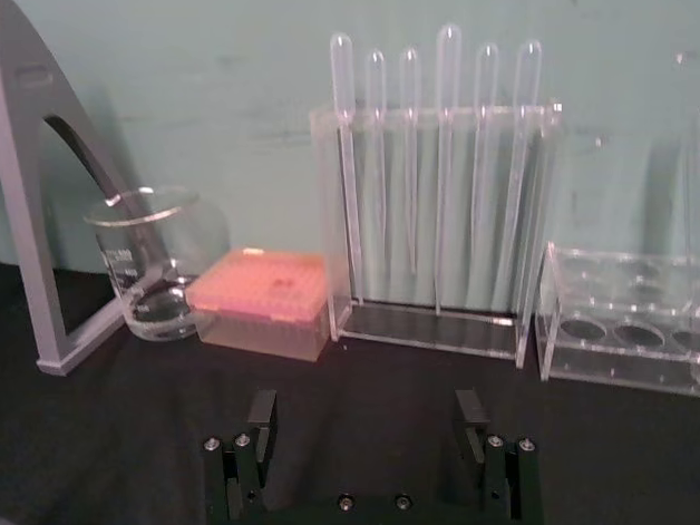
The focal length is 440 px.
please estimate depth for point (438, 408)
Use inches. 11.8
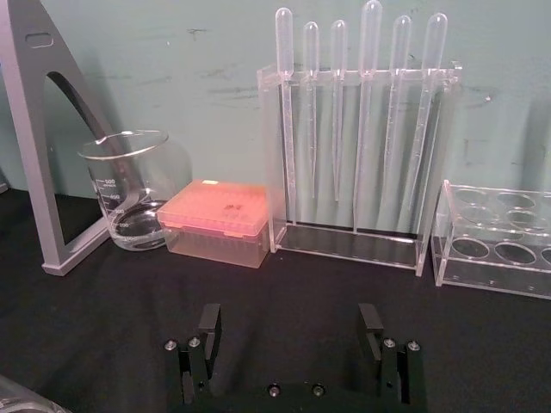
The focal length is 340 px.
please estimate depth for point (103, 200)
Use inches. 14.1
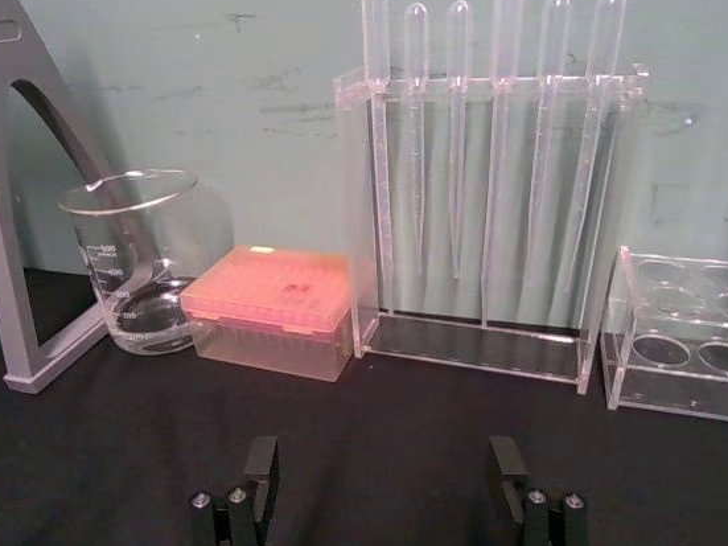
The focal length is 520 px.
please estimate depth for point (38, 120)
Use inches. 17.3
